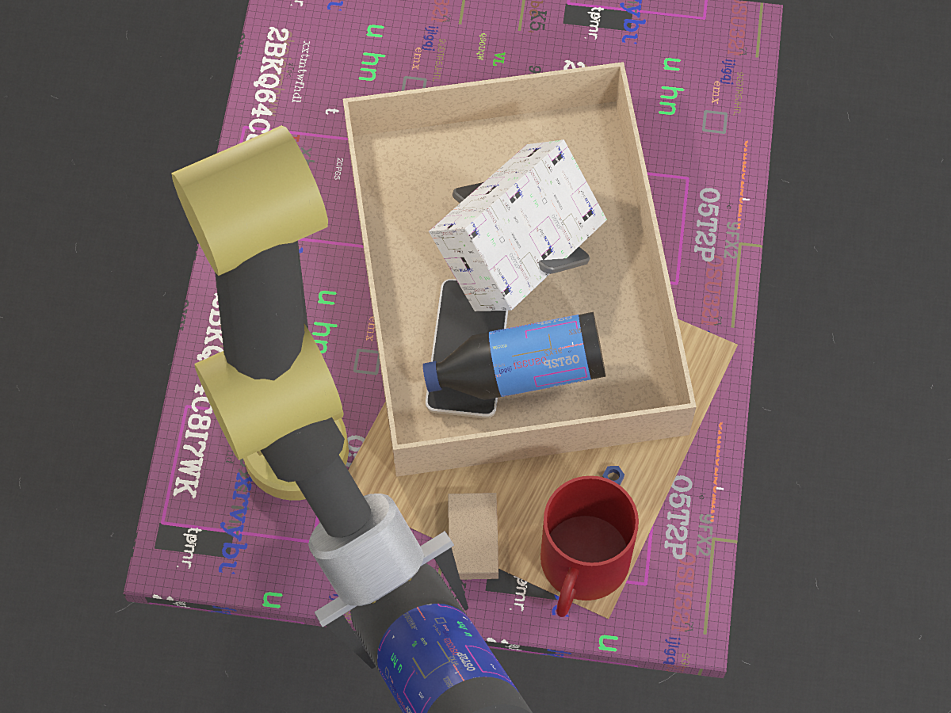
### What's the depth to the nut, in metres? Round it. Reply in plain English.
Its depth is about 2.0m.

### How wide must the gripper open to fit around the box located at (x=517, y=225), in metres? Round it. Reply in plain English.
Around 0.1m across.

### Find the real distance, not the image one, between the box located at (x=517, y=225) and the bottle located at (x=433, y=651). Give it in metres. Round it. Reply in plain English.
approx 0.5m

